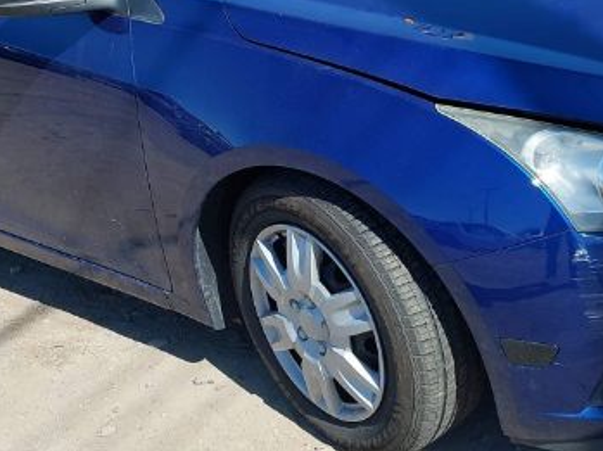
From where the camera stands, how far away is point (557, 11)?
2.99m

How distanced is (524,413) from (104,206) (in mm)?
1373

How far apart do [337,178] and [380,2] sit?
0.48 m

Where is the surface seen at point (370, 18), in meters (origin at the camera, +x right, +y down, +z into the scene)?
(0.17, -0.50, 3.03)

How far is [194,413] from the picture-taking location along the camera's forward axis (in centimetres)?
373

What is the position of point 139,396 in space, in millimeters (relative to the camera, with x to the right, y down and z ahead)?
(-480, 503, 3855)

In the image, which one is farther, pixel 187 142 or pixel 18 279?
pixel 18 279

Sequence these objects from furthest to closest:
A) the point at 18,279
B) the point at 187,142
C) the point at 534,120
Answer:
the point at 18,279
the point at 187,142
the point at 534,120

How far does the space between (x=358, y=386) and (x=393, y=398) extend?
5.1 inches

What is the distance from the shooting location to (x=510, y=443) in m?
3.41

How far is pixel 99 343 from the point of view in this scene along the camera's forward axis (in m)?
4.17

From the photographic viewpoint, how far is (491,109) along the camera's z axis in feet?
9.12

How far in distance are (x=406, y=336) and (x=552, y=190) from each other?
20.7 inches

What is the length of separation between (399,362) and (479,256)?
0.40 meters

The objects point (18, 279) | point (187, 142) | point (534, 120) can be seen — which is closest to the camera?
point (534, 120)

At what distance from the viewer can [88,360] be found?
408 cm

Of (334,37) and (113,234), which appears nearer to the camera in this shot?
(334,37)

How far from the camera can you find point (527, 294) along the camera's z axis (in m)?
2.77

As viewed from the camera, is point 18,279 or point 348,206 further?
point 18,279

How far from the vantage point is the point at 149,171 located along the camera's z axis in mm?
3440

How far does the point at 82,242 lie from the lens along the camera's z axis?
3.82m

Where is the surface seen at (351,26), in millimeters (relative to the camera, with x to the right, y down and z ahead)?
(119, -472, 3012)

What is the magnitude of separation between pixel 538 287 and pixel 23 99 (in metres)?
1.71
